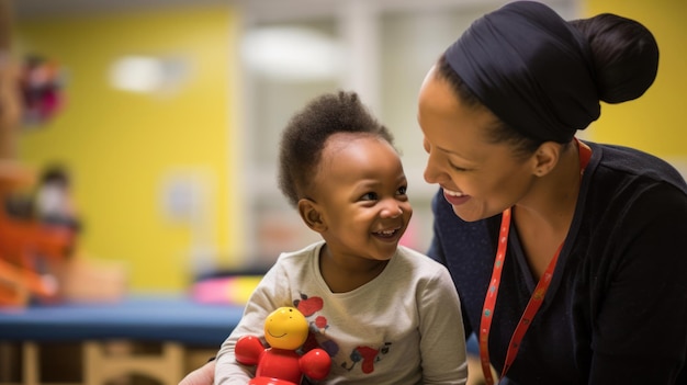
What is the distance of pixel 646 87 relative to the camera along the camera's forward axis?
3.52 ft

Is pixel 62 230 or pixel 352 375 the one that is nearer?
pixel 352 375

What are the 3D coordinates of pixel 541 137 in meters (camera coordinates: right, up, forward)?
(0.25, 0.07, 1.02)

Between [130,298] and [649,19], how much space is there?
288 cm

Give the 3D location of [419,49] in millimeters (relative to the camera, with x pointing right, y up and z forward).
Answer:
(487, 912, 5109)

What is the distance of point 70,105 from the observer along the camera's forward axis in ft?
18.1

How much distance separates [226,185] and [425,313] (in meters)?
4.16

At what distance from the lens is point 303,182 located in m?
1.22

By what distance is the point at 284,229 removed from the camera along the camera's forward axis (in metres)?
5.29

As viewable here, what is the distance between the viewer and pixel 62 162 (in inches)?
215

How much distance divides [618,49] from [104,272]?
2.34m

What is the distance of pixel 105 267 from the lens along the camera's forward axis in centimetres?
304

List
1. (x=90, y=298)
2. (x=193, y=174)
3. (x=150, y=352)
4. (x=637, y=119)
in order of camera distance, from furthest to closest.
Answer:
1. (x=193, y=174)
2. (x=637, y=119)
3. (x=90, y=298)
4. (x=150, y=352)

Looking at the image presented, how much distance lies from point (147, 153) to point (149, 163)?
80 mm

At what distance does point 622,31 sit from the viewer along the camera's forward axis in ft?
3.35

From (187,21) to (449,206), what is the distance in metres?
4.32

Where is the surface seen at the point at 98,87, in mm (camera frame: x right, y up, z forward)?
(-1680, 722, 5477)

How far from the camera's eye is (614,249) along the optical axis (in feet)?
3.47

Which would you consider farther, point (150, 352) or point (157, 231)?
point (157, 231)

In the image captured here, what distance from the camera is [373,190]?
1141 mm

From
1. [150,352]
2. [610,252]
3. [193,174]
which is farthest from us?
[193,174]

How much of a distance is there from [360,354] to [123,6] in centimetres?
465

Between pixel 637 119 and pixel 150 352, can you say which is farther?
pixel 637 119
